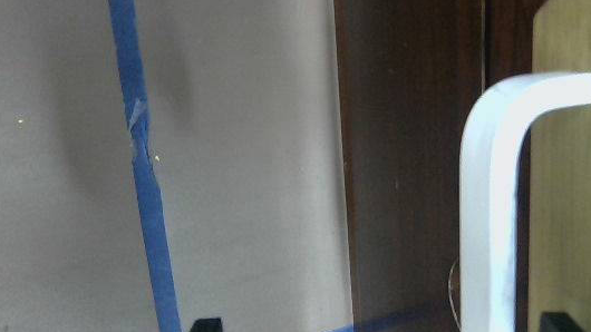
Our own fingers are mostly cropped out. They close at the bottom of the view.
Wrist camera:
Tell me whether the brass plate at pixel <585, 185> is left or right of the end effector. Right
